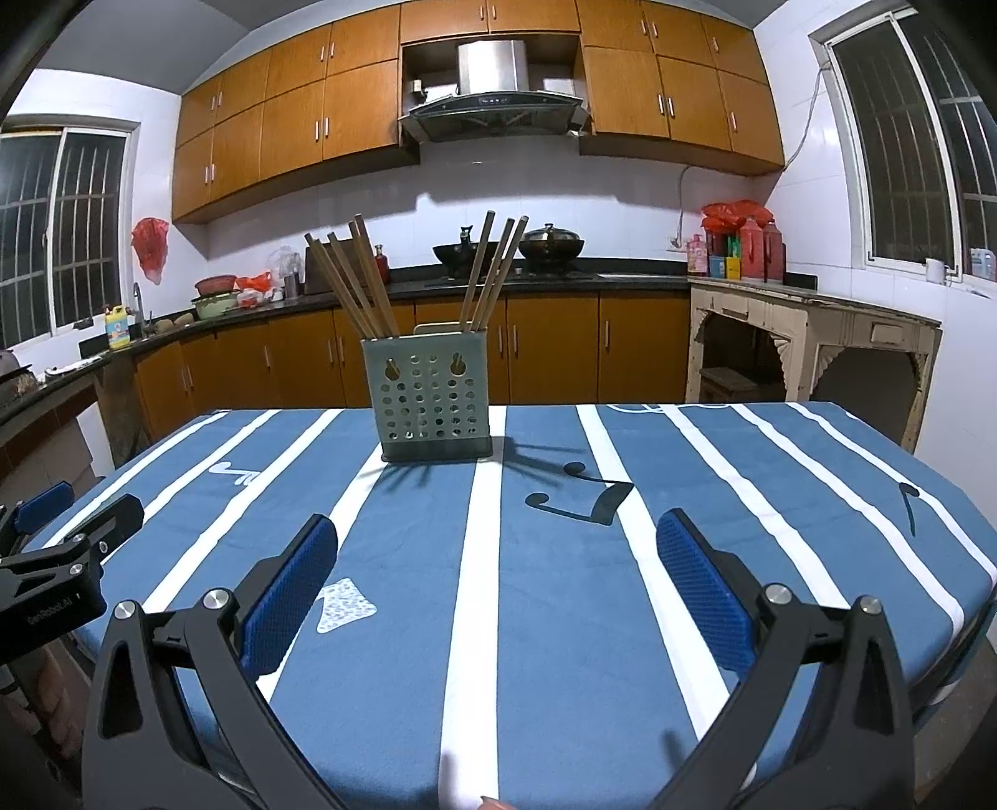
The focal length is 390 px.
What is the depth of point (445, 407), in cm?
41.3
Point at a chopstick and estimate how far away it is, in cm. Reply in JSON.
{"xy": [327, 265], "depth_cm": 32.4}
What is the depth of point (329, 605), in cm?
22.6
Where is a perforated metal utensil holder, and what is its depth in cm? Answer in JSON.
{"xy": [427, 381], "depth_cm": 39.9}
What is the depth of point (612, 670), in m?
0.177
